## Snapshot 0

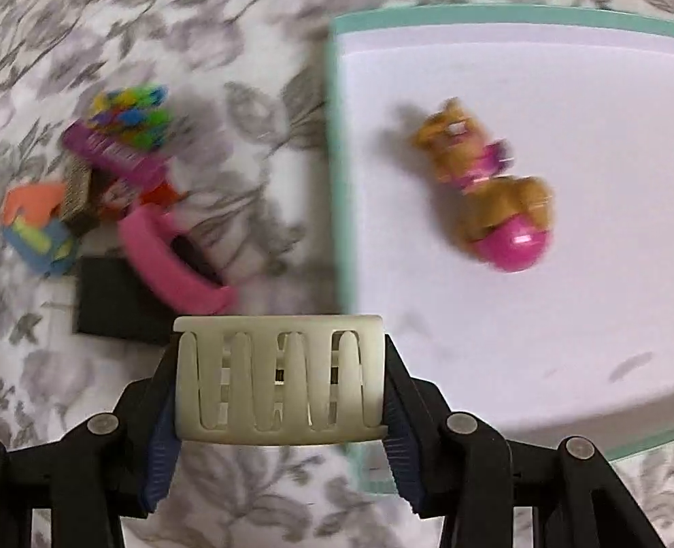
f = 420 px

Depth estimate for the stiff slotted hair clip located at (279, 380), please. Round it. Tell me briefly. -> The depth is 0.10 metres.
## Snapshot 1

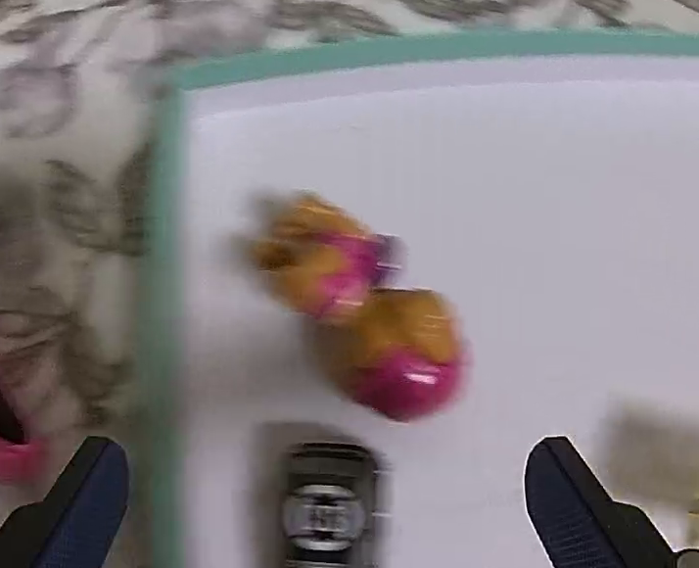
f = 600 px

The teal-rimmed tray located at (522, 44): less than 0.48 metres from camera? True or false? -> true
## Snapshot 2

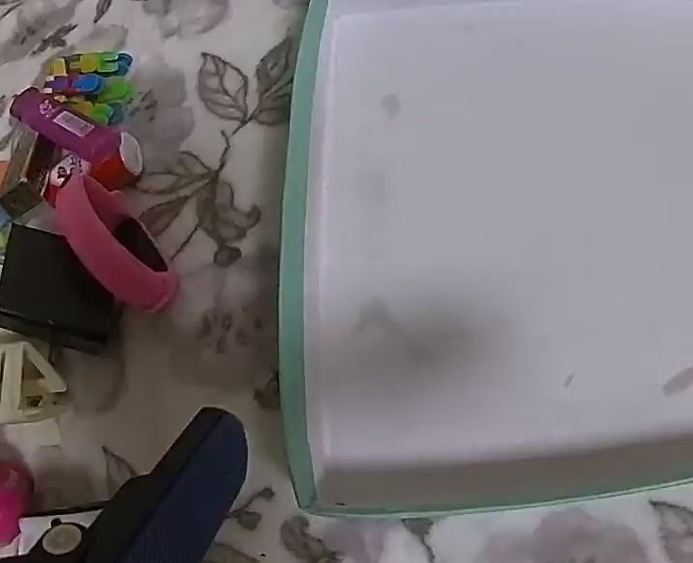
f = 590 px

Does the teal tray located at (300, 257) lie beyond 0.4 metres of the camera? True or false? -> false
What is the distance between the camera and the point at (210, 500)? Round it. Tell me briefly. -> Depth: 0.10 metres.
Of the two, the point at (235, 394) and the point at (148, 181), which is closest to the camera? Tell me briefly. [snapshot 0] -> It's the point at (235, 394).
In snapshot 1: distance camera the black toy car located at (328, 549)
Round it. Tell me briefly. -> It's about 0.15 metres away.
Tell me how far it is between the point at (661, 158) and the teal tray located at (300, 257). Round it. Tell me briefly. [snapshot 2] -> ~0.15 metres
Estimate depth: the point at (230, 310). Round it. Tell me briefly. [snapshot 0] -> The depth is 0.20 metres.
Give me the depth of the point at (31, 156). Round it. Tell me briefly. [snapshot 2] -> 0.24 metres, roughly.
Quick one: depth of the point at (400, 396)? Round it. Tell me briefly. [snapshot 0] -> Estimated at 0.09 metres.
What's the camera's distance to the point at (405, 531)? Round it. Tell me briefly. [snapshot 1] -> Approximately 0.18 metres.
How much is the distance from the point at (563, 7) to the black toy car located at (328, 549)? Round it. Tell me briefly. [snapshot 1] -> It comes to 0.25 metres.
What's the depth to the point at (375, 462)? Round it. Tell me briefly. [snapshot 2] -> 0.20 metres.
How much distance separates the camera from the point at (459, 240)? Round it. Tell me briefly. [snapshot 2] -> It's about 0.22 metres away.
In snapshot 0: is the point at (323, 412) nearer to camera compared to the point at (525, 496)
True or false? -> false
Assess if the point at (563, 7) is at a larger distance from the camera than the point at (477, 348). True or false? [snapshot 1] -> true
